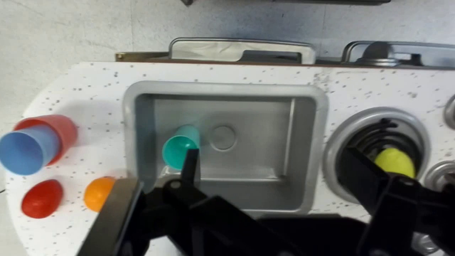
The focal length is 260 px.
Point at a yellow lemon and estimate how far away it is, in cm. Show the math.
Pixel: (394, 163)
Opposite edges: (393, 173), (399, 149)
Size in pixels = sqrt((399 - 393)^2 + (173 - 149)^2) = 25 px
True size ≈ 2.8 cm
Depth = focal length * true size / size in pixels = 260 * 2.8 / 25 = 29.1 cm
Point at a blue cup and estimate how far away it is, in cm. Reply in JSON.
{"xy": [28, 149], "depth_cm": 28.0}
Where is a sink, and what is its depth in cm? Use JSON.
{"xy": [228, 88], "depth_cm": 32.0}
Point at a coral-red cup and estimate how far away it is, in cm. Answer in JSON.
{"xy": [65, 133], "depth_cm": 30.7}
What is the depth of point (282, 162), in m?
0.409
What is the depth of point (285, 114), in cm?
39.7
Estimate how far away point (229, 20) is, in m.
0.808
